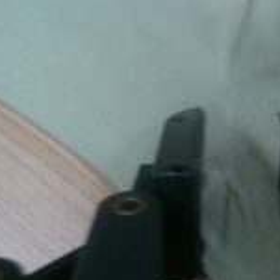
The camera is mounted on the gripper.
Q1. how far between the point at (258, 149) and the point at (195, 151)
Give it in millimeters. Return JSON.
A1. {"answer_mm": 28}

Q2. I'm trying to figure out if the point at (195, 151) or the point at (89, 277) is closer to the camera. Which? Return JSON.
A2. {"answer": "point at (89, 277)"}

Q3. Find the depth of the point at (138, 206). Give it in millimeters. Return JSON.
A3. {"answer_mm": 73}

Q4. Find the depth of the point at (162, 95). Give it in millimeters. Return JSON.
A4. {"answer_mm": 117}

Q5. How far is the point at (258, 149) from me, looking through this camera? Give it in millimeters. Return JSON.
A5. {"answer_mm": 100}

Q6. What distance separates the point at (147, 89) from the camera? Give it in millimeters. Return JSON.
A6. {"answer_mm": 119}

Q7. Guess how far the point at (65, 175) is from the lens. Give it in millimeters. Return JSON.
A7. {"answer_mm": 130}

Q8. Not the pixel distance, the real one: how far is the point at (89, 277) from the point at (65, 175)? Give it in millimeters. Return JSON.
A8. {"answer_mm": 75}

